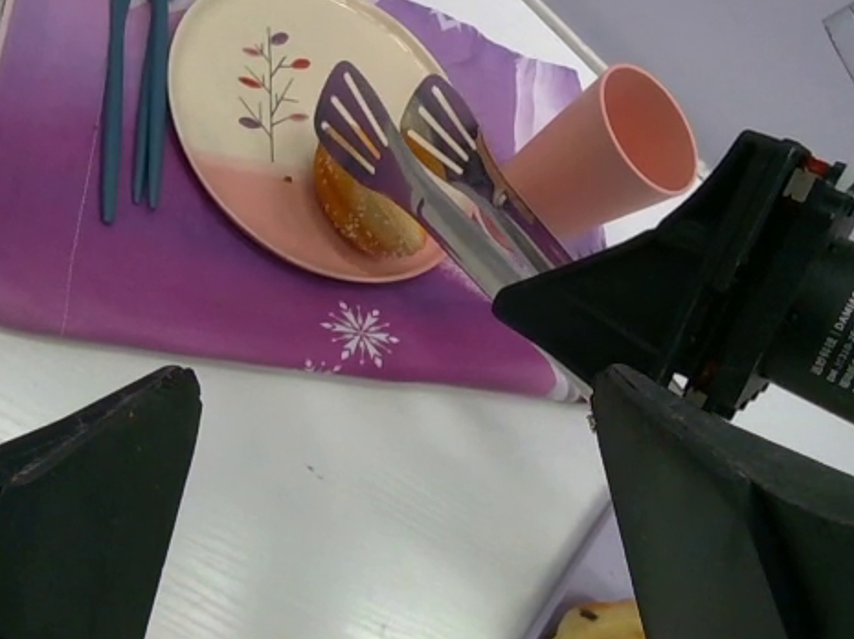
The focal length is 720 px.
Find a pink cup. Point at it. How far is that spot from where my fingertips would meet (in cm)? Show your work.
Where the fingertips would meet: pixel (395, 382), depth ≈ 14.9 cm
Pink cup: pixel (616, 155), depth ≈ 39.7 cm
Forward = object depth - fingertip depth = 39.7 - 14.9 = 24.8 cm
Right of the fingertips ≈ 11.2 cm
Down from the fingertips ≈ -9.9 cm
Straight-line distance = √(forward² + right² + down²) = √(24.8² + 11.2² + (-9.9)²) = 29.0 cm
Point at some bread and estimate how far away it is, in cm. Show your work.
Location: (364, 215)
Opposite edges: (315, 179), (412, 254)
Size in the image = √((412 - 315)² + (254 - 179)²) = 123 px
Actual size ≈ 7.0 cm
Distance = focal length · actual size / size in the image = 720 · 7.0 / 123 = 41.0 cm
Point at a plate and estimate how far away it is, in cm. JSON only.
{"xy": [258, 44], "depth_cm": 42.3}
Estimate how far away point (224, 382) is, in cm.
35.5
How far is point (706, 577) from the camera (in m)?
0.10
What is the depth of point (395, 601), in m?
0.37
